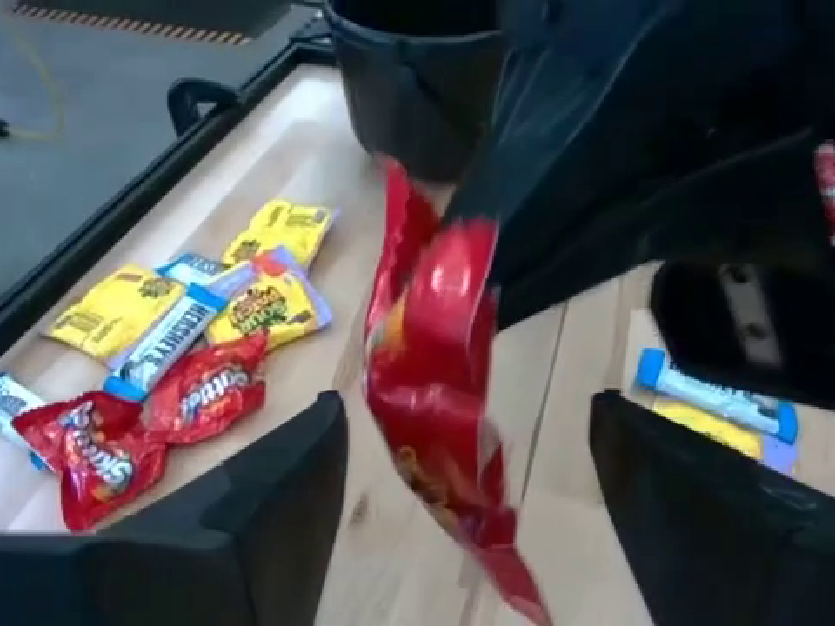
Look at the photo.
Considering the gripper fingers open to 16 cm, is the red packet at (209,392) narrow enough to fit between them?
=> Yep.
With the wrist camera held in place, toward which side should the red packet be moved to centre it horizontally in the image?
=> right
